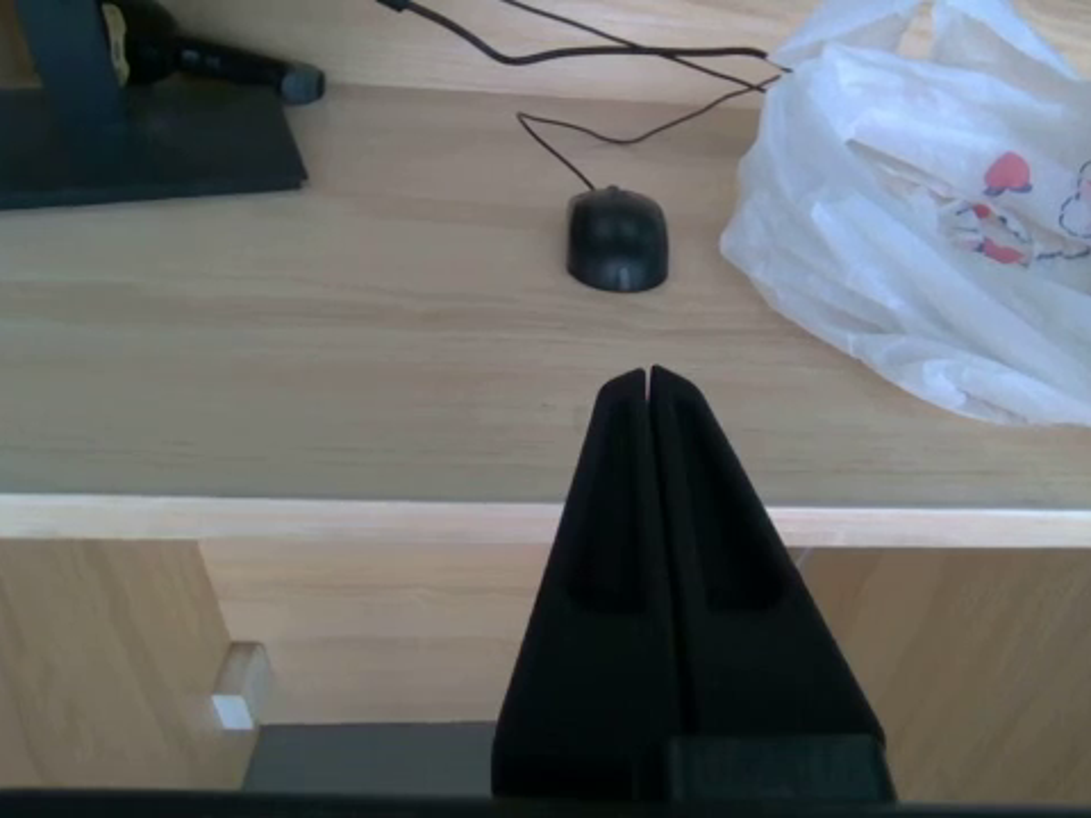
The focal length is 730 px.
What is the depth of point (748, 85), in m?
0.634
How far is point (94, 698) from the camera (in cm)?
71.9
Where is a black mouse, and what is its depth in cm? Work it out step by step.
Position in the image: (619, 223)
Edge pixels: (569, 239), (667, 239)
Apparent size = 667 - 569 = 98 px
Physical size ≈ 5.0 cm
Distance from the camera = focal length × physical size / apparent size = 730 × 5.0 / 98 = 37.2 cm
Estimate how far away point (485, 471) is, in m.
0.245
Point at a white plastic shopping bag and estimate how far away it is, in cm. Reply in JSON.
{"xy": [976, 228], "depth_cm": 46.3}
